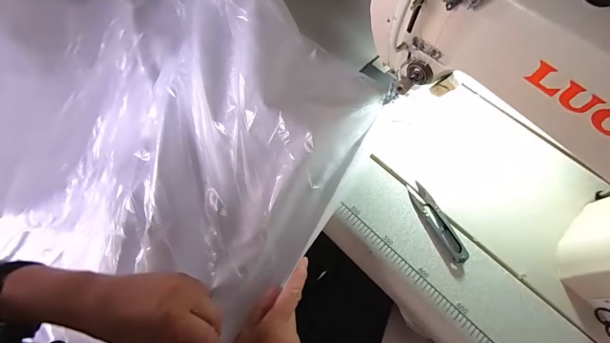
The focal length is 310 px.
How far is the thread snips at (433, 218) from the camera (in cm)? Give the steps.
Edges: (407, 184), (463, 263)
Actual span ≈ 11.4 cm
Span in pixels = √((463 − 407)² + (263 − 184)²) = 97 px
Distance from the camera = focal length × actual span ÷ span in pixels = 310 × 11.4 ÷ 97 = 36.4 cm
